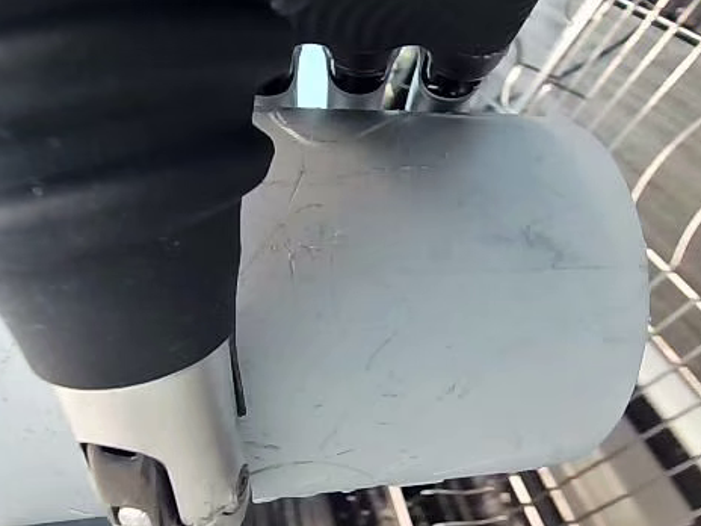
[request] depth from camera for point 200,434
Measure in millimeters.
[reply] 64 millimeters
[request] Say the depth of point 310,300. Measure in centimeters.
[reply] 8.4 centimeters
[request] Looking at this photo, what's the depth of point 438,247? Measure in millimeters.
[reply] 92 millimeters
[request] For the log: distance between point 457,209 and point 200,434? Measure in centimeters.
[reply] 6.4 centimeters
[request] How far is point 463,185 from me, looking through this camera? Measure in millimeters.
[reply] 96 millimeters
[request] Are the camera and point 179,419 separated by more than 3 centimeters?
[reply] yes
